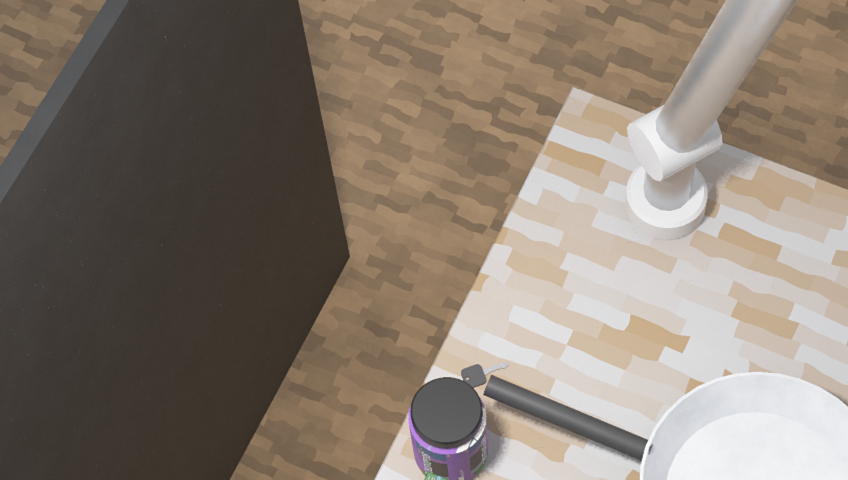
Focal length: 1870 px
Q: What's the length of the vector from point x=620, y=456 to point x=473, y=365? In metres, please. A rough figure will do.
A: 0.2 m
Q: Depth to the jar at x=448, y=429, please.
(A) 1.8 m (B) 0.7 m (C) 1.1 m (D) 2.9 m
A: (A) 1.8 m
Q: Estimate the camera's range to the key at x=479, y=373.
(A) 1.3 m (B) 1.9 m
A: (B) 1.9 m
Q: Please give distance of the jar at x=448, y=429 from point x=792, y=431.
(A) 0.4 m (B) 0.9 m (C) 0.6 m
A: (A) 0.4 m
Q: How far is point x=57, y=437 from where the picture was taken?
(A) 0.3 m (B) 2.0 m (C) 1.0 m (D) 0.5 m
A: (B) 2.0 m
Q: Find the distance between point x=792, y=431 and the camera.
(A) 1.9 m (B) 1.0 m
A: (A) 1.9 m
